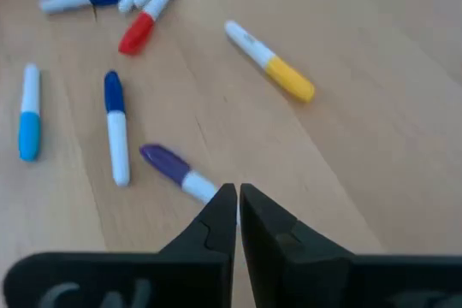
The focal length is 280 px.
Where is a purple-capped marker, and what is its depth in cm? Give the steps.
Pixel: (175, 168)
Opposite edges: (170, 179), (185, 161)
Apparent size = √((185 − 170)² + (179 − 161)²) = 23 px
Real size ≈ 1.5 cm
Distance from the camera = focal length × real size / apparent size = 280 × 1.5 / 23 = 18.3 cm
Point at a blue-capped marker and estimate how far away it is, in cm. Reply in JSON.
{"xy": [115, 124], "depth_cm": 18.9}
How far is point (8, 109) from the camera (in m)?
0.23
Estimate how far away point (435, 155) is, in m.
0.15
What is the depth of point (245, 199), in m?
0.09
